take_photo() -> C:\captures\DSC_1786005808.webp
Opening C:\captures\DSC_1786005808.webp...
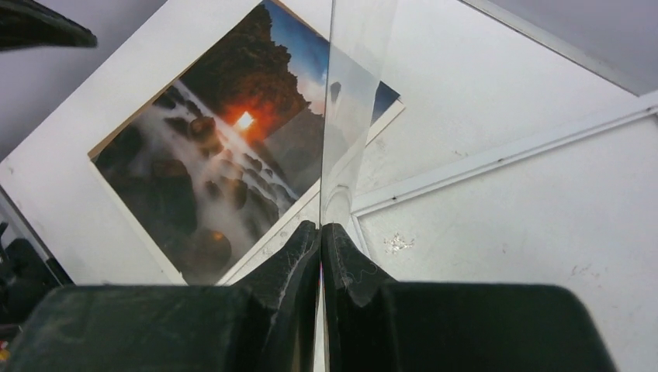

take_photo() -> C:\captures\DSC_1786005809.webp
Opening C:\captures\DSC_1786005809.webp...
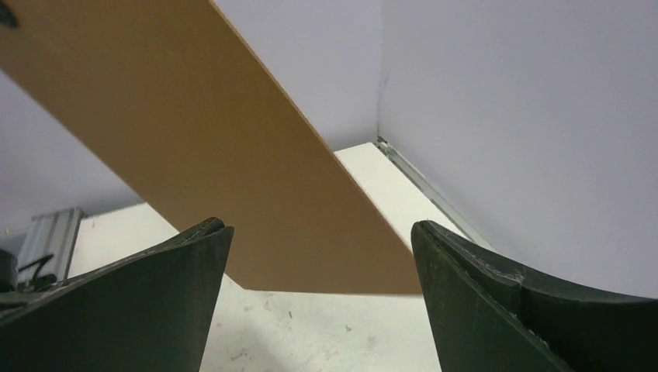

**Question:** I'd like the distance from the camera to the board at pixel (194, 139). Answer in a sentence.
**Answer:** In this image, the depth of the board at pixel (194, 139) is roughly 0.27 metres.

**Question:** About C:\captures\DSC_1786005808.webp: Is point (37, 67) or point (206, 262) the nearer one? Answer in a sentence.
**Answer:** Of point (37, 67) and point (206, 262), the lower depth value goes to point (206, 262).

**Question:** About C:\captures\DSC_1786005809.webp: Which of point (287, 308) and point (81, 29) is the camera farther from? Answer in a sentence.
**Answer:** Of point (287, 308) and point (81, 29), the one with the larger depth is point (287, 308).

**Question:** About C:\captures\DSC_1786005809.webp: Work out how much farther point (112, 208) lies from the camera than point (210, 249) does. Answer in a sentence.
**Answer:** With point (210, 249) set to zero depth, point (112, 208) sits at 0.65 metres.

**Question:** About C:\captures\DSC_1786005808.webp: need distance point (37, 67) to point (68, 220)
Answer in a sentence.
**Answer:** The distance from point (37, 67) to point (68, 220) is 0.27 metres.

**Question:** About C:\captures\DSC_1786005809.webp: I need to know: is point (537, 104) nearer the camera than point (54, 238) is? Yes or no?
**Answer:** Yes

